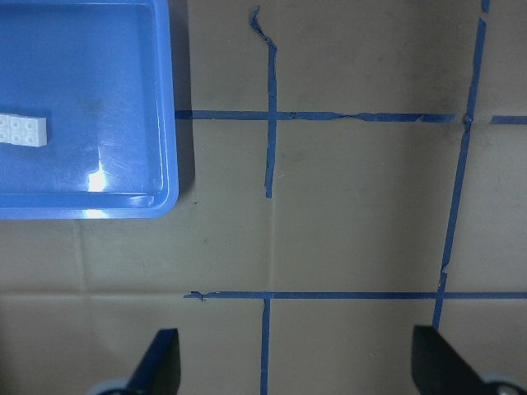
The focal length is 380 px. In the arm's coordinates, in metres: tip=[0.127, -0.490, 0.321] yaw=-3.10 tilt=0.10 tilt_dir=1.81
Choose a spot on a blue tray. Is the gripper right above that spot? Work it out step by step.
Blue tray: at (86, 65)
Where the gripper would land: (270, 190)
Offset right in the picture ~ -0.208 m
Offset up in the picture ~ 0.153 m
Picture right, in the arm's axes = (cos(yaw), sin(yaw)) = (cos(-3.10), sin(-3.10)) = (-0.999, -0.042)
Picture up, in the arm's axes = (-sin(yaw), cos(yaw)) = (0.042, -0.999)
Move = offset right * picture right + offset up * picture up = -0.208 * (-0.999, -0.042) + 0.153 * (0.042, -0.999) = (0.214, -0.144) m
Goal = tip + move = (0.127, -0.490) + (0.214, -0.144) = (0.341, -0.634) m
Distance to move = sqrt(0.214**2 + (-0.144)**2) = 0.258 m
Lined up (within 0.02 m)? 0.258 >= 0.02, so no
